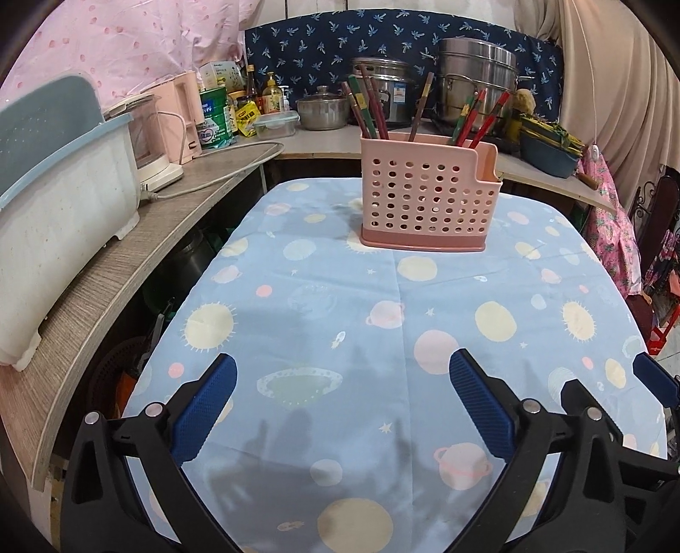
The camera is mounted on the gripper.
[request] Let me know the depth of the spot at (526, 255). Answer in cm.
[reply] 32.8 cm
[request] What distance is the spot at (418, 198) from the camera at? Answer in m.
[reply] 0.303 m
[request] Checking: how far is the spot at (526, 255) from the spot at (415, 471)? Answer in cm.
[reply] 34.0 cm
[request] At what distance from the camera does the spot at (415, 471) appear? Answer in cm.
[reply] 15.3 cm
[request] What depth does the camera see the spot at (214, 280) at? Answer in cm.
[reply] 31.8 cm
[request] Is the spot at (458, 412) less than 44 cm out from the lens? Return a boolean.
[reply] true
